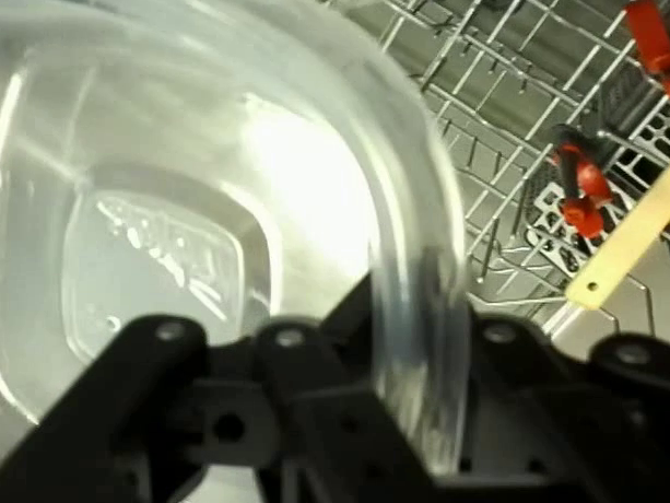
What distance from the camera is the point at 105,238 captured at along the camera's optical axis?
0.214 m

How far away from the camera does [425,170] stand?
143 mm

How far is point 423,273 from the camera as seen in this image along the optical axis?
0.466ft

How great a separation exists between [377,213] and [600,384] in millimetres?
45

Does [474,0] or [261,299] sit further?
[474,0]

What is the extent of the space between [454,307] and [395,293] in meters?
0.010

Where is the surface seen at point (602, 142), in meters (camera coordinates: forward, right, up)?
(0.534, 0.171, 0.070)

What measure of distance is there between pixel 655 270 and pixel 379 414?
530mm

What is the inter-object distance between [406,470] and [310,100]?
0.072m

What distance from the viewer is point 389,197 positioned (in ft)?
0.458

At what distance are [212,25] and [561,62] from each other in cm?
43.1

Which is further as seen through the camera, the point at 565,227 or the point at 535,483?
the point at 565,227

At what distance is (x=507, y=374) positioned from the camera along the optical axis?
0.121m

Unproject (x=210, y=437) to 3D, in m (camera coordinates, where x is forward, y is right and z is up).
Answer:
(0.102, -0.016, -0.024)

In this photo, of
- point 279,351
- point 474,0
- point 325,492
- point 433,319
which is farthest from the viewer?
point 474,0

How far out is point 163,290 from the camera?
0.711 feet

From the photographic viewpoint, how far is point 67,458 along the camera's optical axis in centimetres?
9.6

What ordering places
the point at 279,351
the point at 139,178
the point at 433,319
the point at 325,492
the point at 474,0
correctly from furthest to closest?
the point at 474,0
the point at 139,178
the point at 433,319
the point at 279,351
the point at 325,492

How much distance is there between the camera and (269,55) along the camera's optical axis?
139 millimetres

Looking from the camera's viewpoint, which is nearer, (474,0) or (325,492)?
(325,492)

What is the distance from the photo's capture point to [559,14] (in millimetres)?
511

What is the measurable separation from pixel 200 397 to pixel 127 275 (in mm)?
113

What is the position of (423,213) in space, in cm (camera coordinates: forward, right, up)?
(14.2, 1.5, 0.7)
